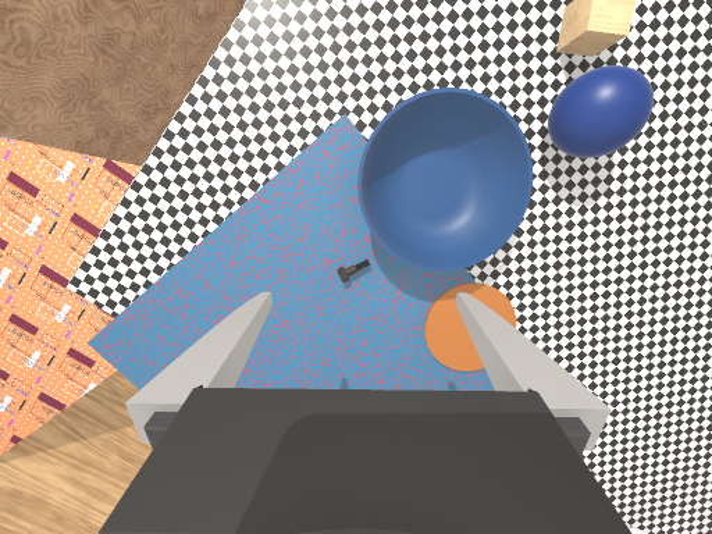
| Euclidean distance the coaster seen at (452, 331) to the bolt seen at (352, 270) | 11.9 cm |
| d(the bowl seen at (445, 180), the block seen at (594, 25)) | 15.2 cm |
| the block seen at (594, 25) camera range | 23.4 cm |
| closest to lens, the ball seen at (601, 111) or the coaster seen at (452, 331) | the ball |
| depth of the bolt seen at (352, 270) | 28.2 cm |
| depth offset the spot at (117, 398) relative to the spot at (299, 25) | 33.6 cm |
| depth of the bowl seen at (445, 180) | 27.7 cm |
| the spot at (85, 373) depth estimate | 119.9 cm |
